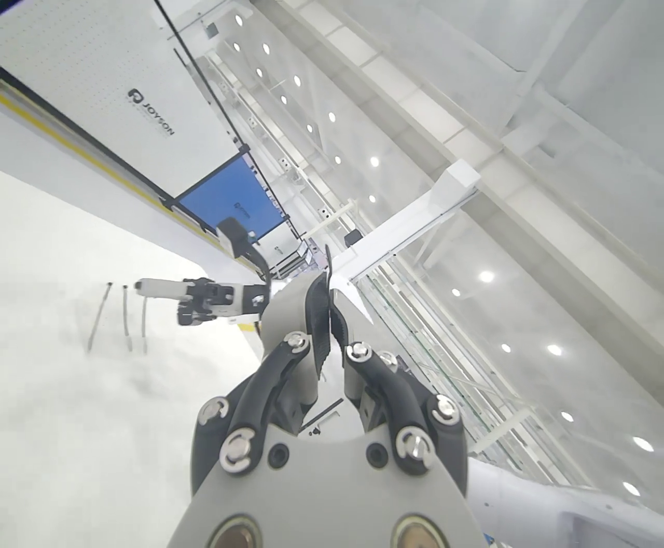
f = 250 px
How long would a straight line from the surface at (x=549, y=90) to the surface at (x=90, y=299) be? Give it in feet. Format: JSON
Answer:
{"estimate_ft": 10.8}
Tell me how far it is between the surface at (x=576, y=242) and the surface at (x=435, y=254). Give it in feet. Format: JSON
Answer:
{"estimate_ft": 7.0}
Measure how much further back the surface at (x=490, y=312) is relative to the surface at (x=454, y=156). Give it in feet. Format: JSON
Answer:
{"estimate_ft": 3.6}
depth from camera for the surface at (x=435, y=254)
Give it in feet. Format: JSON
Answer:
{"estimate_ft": 14.2}
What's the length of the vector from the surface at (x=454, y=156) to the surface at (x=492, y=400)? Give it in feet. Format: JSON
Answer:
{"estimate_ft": 14.0}
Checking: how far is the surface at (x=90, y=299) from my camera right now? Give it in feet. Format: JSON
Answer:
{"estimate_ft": 1.1}
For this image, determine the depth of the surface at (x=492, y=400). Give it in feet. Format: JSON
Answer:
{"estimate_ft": 14.3}
